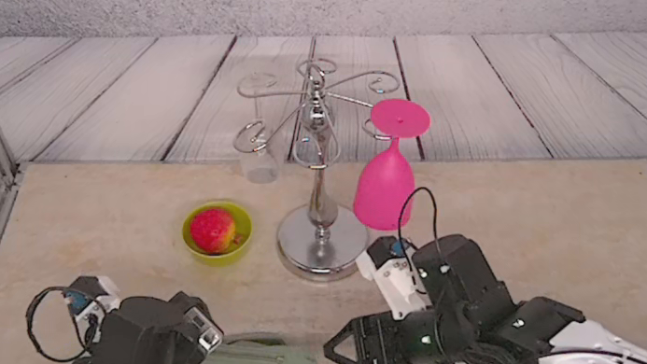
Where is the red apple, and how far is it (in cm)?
(211, 229), 106.8 cm
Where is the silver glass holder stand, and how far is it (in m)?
(322, 242), 1.113 m
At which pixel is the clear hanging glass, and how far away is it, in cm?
(260, 159), 106.3 cm
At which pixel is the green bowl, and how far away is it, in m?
(243, 224), 1.099 m
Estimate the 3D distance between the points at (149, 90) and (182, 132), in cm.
10.2
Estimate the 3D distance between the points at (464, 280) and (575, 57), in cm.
62.3
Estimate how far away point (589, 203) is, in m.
1.18
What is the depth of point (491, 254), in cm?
111.6
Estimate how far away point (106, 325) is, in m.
0.58
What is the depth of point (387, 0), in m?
1.03
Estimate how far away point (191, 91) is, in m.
1.15
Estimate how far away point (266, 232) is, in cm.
113.3
